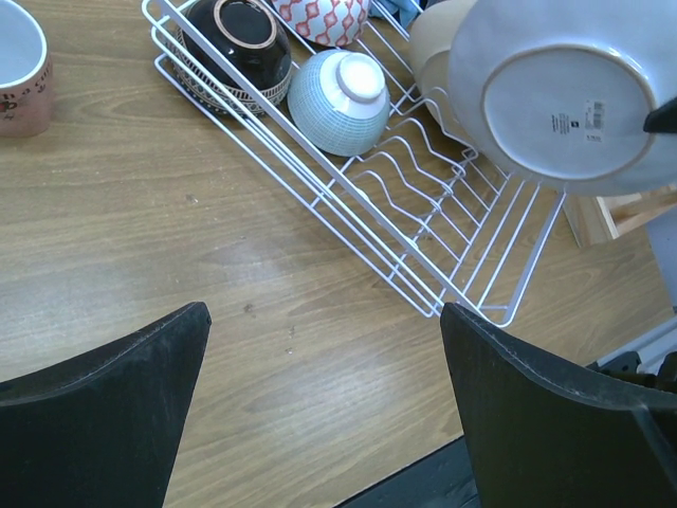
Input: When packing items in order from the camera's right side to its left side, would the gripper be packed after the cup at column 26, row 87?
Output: No.
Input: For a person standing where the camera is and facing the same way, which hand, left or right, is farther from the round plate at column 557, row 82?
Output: Left.
